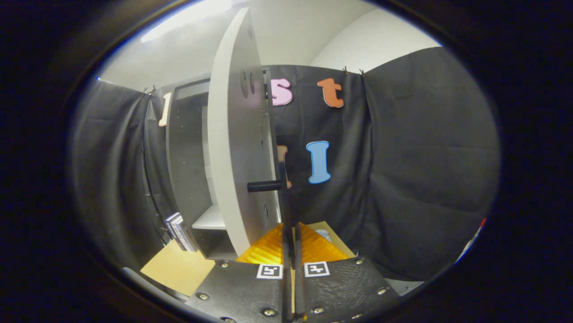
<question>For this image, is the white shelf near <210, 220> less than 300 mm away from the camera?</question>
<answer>No</answer>
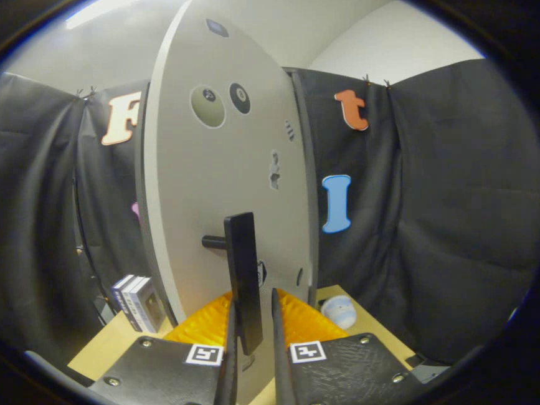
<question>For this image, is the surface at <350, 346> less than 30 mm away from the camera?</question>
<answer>No</answer>
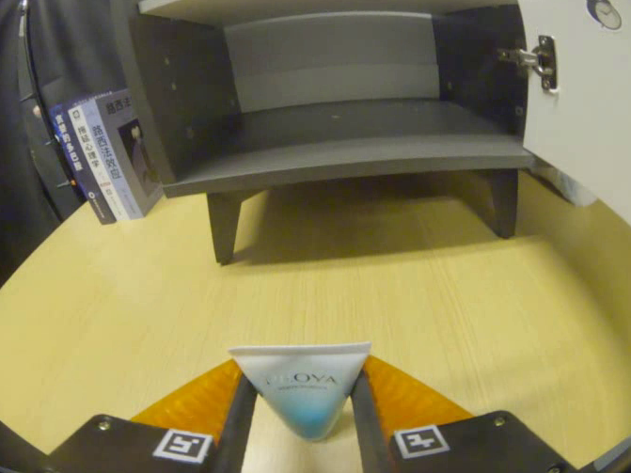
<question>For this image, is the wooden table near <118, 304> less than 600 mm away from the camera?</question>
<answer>Yes</answer>
